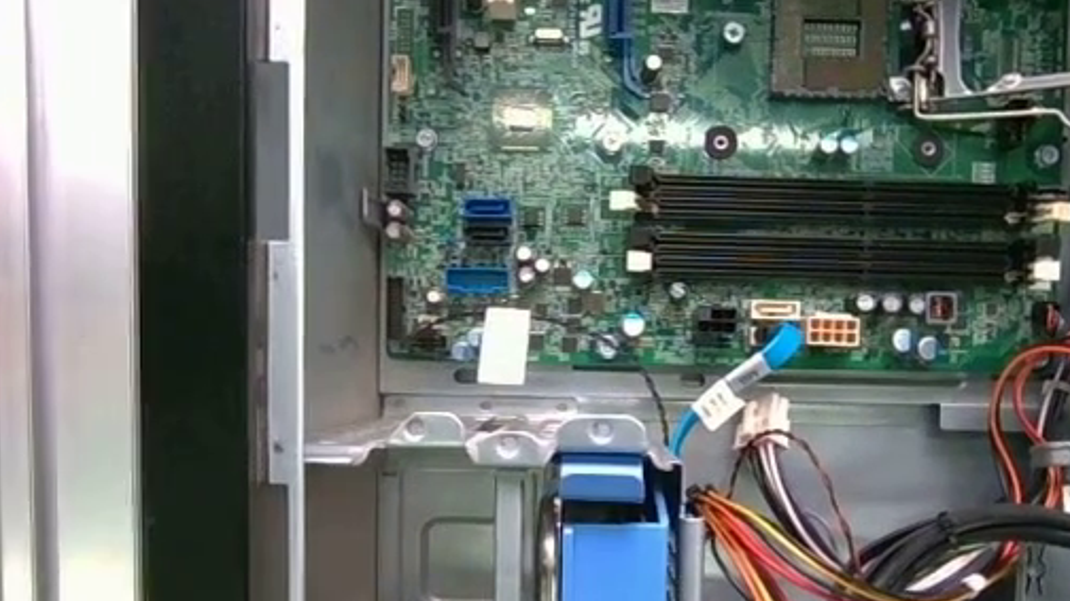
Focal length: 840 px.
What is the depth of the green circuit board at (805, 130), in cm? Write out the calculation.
Real size ≈ 24.4 cm
Opposite edges: (387, 122), (1060, 136)
Apparent size = √((1060 - 387)² + (136 - 122)²) = 673 px
Depth = focal length × real size / apparent size = 840 × 24.4 / 673 = 30.5 cm
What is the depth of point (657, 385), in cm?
31.5
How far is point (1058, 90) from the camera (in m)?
0.291
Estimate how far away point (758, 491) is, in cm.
31.7
